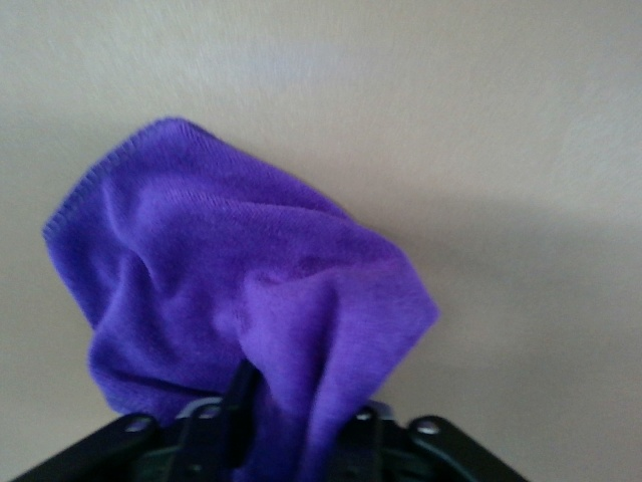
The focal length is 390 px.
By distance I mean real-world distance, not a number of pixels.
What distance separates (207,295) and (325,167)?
6.9 centimetres

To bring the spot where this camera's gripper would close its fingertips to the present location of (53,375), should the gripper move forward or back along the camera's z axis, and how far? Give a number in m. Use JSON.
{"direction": "forward", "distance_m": 0.019}

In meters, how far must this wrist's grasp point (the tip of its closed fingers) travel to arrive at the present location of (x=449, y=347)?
0.067

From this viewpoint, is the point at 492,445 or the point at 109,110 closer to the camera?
the point at 109,110

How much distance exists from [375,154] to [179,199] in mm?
76

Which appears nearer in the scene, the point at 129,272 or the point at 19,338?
the point at 129,272

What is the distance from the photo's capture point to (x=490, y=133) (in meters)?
0.146

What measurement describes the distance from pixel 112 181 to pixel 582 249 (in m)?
0.186

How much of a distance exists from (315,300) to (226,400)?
4.3 cm

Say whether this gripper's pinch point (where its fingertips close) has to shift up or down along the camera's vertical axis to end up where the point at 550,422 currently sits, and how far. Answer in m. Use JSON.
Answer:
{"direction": "down", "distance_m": 0.021}

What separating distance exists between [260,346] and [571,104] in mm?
142

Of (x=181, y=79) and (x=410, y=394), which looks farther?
(x=410, y=394)

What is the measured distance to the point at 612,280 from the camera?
6.16 inches

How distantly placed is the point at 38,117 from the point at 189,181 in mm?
71

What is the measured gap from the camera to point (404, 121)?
5.78 inches

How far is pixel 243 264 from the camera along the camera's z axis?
0.148m

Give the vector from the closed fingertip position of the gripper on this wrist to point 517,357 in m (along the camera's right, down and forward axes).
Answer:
(0.095, -0.010, 0.003)

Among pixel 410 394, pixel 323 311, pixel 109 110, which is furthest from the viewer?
pixel 410 394

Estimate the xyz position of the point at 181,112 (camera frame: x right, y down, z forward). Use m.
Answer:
(-0.056, -0.051, 0.151)

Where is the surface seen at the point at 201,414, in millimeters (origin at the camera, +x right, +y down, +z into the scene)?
(-37, 51, 116)

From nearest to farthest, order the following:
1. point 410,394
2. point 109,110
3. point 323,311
point 323,311 → point 109,110 → point 410,394

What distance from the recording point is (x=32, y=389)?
0.609 ft

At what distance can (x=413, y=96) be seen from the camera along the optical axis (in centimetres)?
14.5

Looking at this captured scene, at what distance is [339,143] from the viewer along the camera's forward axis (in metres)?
0.150

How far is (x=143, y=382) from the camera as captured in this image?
6.22 inches

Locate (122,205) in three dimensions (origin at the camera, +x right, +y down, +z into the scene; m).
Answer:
(-0.077, -0.014, 0.148)

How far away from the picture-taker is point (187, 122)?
5.82 inches
